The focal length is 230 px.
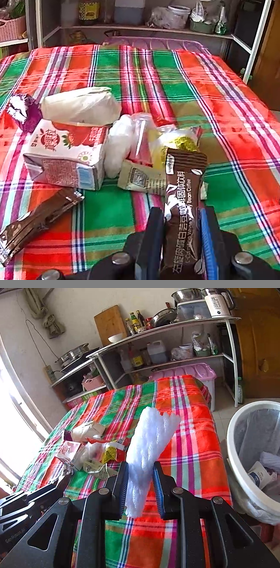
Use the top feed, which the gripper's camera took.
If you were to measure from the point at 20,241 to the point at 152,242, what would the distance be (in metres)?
0.12

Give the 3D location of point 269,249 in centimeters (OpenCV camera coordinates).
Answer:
(10.5, 9.2, 15.7)

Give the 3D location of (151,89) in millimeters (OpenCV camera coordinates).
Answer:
(17, -77, 347)

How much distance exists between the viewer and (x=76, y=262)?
6.02 inches

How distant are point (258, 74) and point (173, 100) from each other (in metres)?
1.09

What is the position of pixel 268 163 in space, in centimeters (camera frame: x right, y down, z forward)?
(14.7, 2.6, 23.8)

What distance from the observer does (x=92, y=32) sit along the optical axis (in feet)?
3.98

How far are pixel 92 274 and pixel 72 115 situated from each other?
20.4cm

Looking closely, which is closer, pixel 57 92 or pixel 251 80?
pixel 57 92

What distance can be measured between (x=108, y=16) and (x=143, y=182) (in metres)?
1.19

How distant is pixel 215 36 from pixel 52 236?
4.188ft

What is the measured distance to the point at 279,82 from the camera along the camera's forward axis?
3.859ft

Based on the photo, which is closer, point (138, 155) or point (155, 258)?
point (155, 258)

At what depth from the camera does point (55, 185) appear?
0.21 m

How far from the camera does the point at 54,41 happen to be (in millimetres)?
1108

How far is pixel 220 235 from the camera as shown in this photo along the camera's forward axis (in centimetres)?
8.6

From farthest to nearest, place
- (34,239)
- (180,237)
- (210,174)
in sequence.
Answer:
(210,174)
(34,239)
(180,237)

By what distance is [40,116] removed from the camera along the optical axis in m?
0.24

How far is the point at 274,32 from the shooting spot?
99.1cm

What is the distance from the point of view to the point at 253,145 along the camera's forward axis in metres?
0.26

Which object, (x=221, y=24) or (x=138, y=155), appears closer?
(x=138, y=155)

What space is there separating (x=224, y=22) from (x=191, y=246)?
132.6 cm

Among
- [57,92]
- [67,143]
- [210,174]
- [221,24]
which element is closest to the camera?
[67,143]
